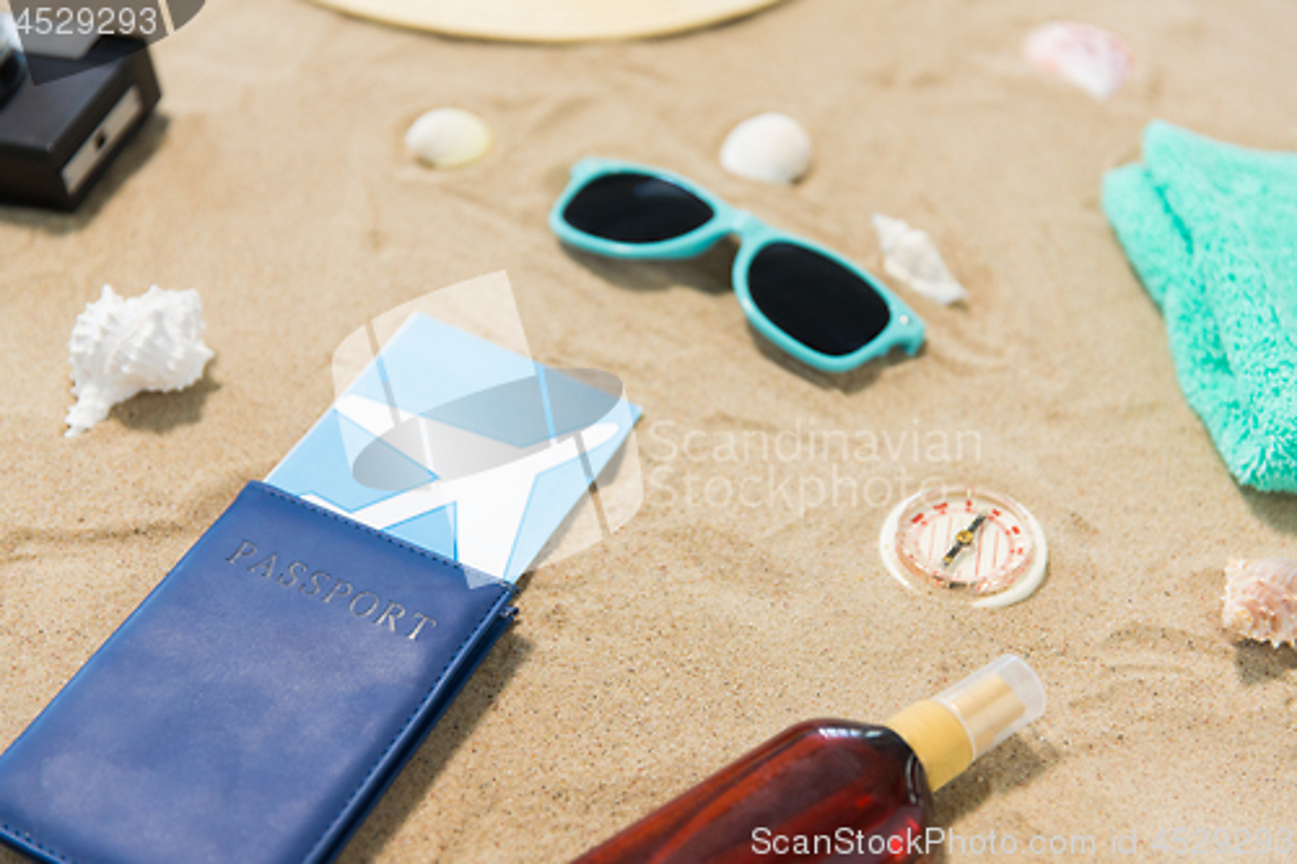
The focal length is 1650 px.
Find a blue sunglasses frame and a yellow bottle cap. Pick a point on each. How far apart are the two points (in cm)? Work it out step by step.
Blue sunglasses frame: at (748, 252), depth ≈ 63.6 cm
Yellow bottle cap: at (971, 717), depth ≈ 48.7 cm
Gap across the image ≈ 16.4 cm
Depth gap = 63.6 - 48.7 = 14.9 cm
Total distance = √(gap across the image² + depth gap²) = √(16.4² + 14.9²) = 22.2 cm
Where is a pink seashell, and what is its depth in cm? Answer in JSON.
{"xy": [1080, 55], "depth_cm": 74.0}
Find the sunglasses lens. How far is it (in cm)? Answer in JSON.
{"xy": [636, 208], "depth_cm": 65.3}
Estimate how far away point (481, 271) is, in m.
0.640
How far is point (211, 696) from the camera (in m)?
0.497
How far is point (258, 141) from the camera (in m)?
0.688
